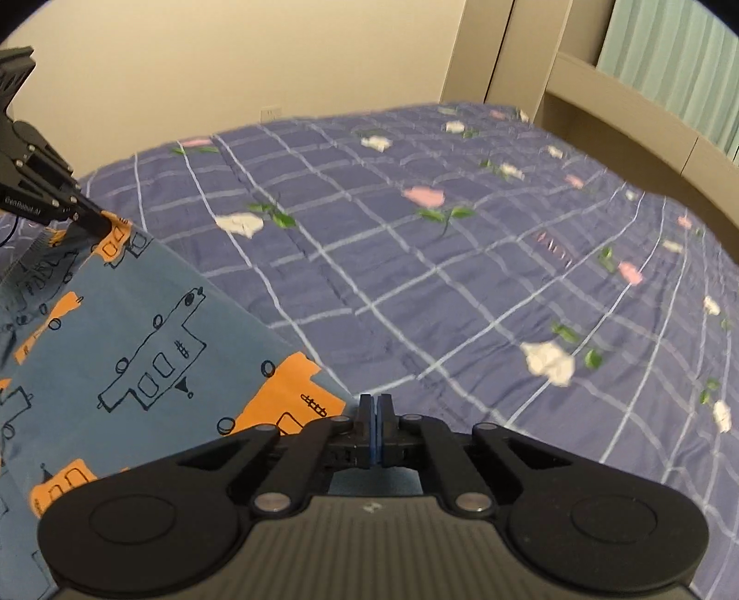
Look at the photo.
Of the spot at pixel 313,58 and the spot at pixel 510,311, the one in front from the camera's view is the spot at pixel 510,311.
Of the spot at pixel 541,118 and the spot at pixel 538,361, the camera is farther from the spot at pixel 541,118.
From the viewpoint of this photo, the spot at pixel 117,128 is 0.798 m away.
The distance of the spot at pixel 538,361 from the spot at pixel 510,311 is about 0.053 m.
The spot at pixel 507,237 appears at a camera distance of 0.351 m.
